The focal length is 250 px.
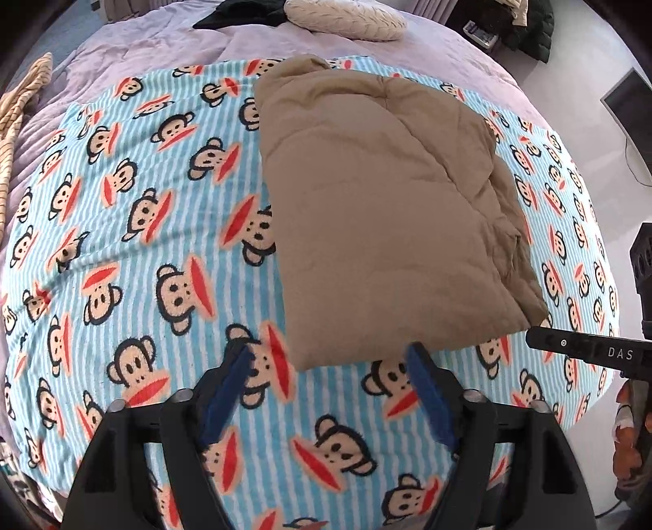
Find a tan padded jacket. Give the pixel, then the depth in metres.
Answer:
[383,212], 0.170 metres

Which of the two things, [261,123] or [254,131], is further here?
[254,131]

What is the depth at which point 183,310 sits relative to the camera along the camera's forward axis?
225 millimetres

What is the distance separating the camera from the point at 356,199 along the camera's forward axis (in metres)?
0.174

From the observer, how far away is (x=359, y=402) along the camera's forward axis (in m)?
0.225

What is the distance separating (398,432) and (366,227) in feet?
0.668

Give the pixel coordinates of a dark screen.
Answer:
(629,109)

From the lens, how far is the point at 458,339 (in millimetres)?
163

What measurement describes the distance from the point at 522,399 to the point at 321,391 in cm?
28.4

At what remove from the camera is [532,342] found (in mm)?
155

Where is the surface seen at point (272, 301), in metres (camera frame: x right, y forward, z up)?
(-0.055, 0.245, -0.024)

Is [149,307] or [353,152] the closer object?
[353,152]

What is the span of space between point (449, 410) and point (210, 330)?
222mm

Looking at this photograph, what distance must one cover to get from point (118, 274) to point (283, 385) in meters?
0.229

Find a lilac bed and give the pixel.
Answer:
[162,44]

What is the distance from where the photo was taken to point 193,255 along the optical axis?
24.3 cm

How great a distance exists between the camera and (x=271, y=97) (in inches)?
8.96

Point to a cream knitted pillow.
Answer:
[346, 16]

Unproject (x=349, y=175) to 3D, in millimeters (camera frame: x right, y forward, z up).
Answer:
(16, 178, 77)

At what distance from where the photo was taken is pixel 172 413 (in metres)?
0.061

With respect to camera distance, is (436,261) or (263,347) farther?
(263,347)

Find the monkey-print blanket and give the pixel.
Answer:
(135, 253)
